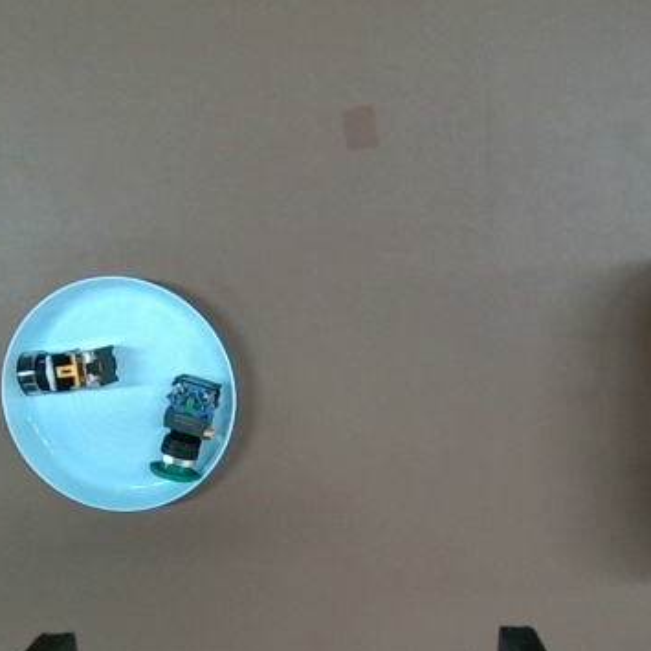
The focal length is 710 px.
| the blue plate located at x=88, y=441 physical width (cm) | 19 |
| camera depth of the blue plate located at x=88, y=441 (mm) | 576 |
